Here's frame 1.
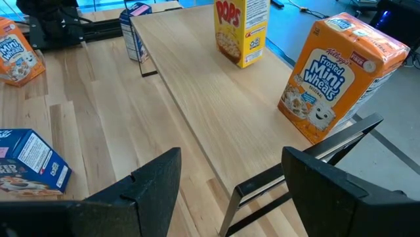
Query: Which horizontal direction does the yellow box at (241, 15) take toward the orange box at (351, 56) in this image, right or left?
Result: right
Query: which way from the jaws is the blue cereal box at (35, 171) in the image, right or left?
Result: left
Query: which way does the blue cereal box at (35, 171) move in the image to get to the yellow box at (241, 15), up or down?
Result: up
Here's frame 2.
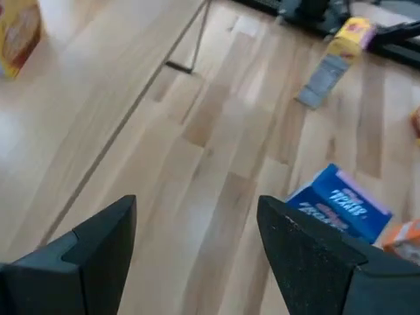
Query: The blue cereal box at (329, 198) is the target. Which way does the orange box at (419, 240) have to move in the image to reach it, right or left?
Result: left
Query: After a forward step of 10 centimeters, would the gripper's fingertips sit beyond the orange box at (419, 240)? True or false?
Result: false
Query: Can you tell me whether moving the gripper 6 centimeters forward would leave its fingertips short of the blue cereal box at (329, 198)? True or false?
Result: true
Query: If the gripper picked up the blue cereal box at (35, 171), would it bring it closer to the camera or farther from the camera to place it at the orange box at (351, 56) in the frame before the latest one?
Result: closer
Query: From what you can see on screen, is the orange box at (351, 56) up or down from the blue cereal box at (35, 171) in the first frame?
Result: up
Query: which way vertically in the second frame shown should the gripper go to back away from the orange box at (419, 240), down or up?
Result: up
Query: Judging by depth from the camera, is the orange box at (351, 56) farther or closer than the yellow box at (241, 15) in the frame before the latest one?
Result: closer
